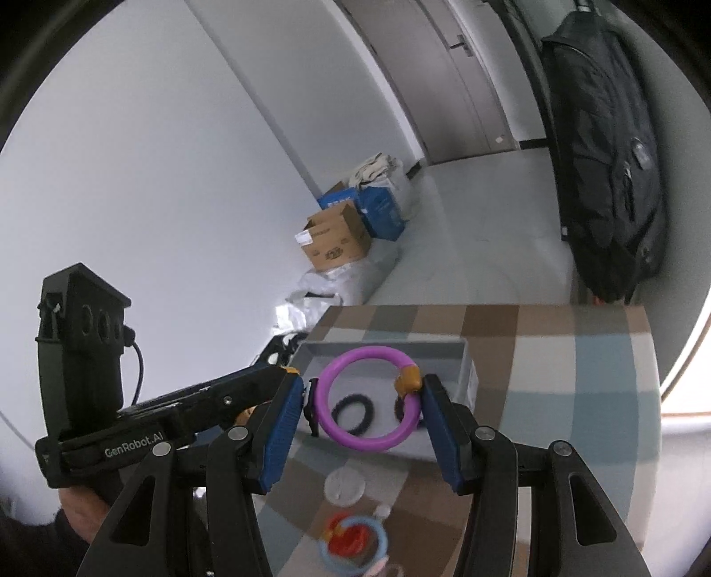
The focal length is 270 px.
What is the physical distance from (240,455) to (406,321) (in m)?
0.288

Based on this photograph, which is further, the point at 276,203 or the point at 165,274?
the point at 276,203

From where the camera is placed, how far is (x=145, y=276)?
2.424 feet

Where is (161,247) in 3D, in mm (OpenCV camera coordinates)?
(-726, -223, 779)

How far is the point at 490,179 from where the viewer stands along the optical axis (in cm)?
151.7

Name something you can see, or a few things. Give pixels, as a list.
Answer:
- purple plastic ring (368, 399)

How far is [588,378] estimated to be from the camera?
0.558ft

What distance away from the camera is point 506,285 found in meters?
0.856

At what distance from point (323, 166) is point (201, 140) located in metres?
0.725

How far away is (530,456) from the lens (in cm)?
6.4

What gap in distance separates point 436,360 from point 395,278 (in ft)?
3.207

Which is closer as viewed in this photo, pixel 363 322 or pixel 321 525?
pixel 321 525

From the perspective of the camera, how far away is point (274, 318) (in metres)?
1.178

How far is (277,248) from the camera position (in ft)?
3.858

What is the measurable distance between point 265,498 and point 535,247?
1.127 metres

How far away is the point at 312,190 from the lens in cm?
134.8

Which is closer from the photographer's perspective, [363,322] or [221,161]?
[363,322]

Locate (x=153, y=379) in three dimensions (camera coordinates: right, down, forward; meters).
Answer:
(-0.759, 0.258, 0.758)
